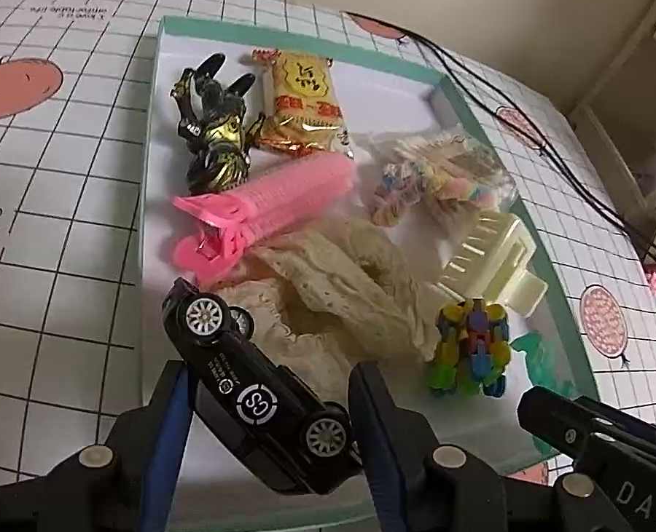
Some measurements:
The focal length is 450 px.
Estimate the depth separation of the surface at (72, 109) relative to the surface at (84, 484). (Unit: cm)
15.5
Where along the depth axis is the surface at (253, 258), counting from the camera? (Unit: cm)
17.9
Quick sanity check: the surface at (150, 508) more than 4 cm out from the camera? True or false?
true
Seen from the camera, which is farther off, the surface at (68, 359) or the surface at (400, 19)?
surface at (400, 19)
